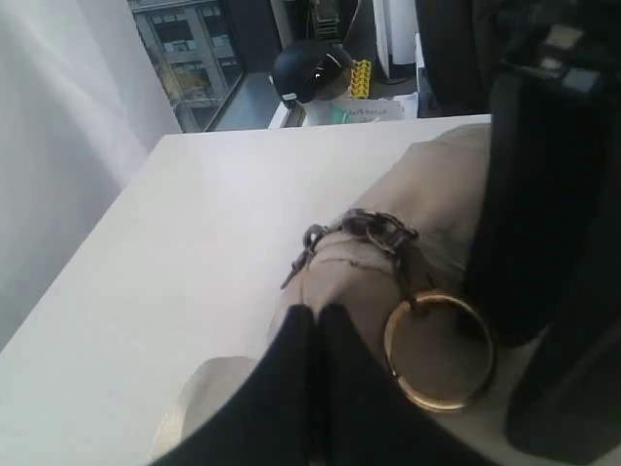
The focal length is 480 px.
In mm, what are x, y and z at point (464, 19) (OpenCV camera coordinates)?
(215, -300, 668)

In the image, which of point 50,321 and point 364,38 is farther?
point 364,38

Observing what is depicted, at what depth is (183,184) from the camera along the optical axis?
1.809 feet

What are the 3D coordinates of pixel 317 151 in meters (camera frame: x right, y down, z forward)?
(0.008, -0.090, 0.532)

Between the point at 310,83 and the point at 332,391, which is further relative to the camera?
the point at 310,83

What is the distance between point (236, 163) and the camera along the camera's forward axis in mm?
555

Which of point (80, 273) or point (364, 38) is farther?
point (364, 38)

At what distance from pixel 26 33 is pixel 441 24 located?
20.81 inches

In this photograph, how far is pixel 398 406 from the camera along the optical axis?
0.248 ft

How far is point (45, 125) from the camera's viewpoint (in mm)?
513

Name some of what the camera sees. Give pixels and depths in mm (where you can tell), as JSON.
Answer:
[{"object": "white table", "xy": [195, 215], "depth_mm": 501}, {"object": "gold ring", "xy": [438, 352]}]

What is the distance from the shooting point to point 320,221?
44.9 centimetres

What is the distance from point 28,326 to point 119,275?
0.288ft

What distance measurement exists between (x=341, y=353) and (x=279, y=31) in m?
1.926

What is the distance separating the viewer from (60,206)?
21.13 inches

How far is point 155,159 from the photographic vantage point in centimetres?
60.8

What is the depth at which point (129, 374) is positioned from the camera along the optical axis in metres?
0.377

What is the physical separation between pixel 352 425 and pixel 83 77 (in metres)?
0.586
